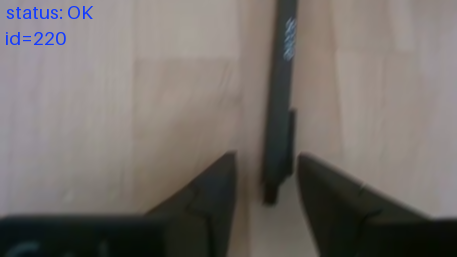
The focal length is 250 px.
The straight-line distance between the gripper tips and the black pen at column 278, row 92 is 3.5 cm.
